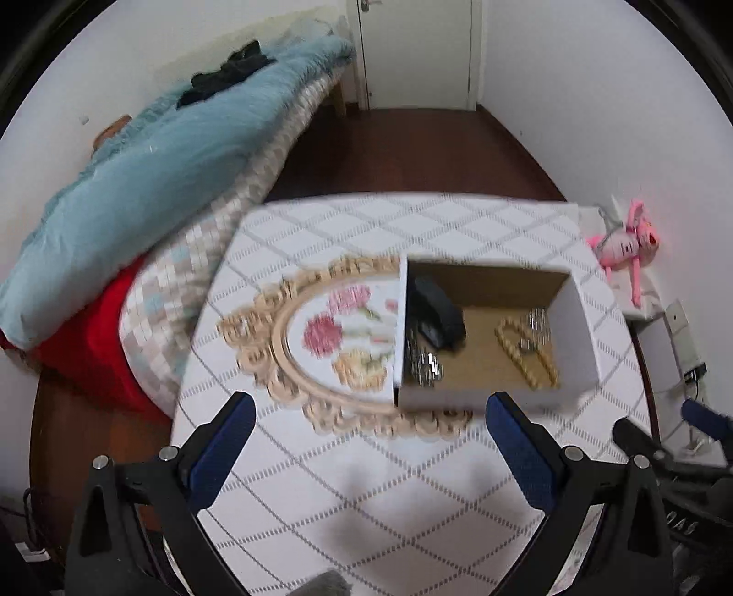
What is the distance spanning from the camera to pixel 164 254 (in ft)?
1.129

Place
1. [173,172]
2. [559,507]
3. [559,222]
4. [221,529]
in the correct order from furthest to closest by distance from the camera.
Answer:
[559,222]
[173,172]
[221,529]
[559,507]

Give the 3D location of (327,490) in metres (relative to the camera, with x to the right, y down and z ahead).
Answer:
(-0.035, 0.156, 0.207)

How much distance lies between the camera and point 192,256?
1.204 ft

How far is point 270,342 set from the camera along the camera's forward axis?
0.289m

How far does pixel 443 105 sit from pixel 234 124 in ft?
6.459

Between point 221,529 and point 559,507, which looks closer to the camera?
point 559,507

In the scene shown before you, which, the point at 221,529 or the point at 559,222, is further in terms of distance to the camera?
the point at 559,222

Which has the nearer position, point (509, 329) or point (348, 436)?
point (348, 436)

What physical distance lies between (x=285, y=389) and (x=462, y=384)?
0.171 m

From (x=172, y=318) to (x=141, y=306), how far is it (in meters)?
0.052

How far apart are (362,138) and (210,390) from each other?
1667 millimetres

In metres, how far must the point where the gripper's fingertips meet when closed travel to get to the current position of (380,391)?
0.130

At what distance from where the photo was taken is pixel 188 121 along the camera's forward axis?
36.7 cm

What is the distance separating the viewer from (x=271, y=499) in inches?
7.95

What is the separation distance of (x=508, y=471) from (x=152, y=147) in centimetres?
66.9

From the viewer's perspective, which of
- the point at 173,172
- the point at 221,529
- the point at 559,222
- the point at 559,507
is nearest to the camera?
the point at 559,507

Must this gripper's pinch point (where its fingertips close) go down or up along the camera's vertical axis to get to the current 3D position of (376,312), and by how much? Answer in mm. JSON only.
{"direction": "up", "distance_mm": 33}

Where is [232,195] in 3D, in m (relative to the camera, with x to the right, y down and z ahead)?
(-0.256, -0.218, 0.456)

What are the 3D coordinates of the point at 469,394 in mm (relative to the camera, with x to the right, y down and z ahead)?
(75, 61, 190)

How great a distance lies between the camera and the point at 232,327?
30.4 centimetres

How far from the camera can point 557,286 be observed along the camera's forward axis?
0.803 feet

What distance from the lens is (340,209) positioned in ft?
1.310

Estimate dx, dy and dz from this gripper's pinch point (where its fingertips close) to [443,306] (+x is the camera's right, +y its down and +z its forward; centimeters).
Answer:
(6.7, -3.9, 10.9)

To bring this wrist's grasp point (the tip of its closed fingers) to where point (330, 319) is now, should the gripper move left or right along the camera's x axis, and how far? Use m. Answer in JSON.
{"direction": "left", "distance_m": 0.040}

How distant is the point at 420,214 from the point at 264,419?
32.9 cm

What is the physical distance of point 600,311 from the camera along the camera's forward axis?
0.273 m
